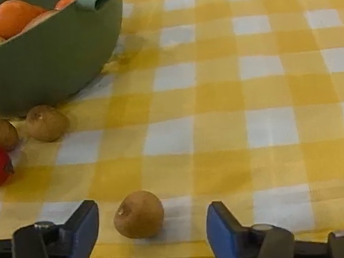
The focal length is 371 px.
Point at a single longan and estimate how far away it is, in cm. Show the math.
Location: (139, 214)
Opposite edges: (114, 214), (164, 214)
Size in pixels = 164 − 114 = 50 px
Real size ≈ 2.5 cm
Depth = focal length × real size / size in pixels = 371 × 2.5 / 50 = 18.6 cm
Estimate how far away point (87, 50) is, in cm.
24.2
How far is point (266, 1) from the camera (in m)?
0.30
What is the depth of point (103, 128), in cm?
24.4
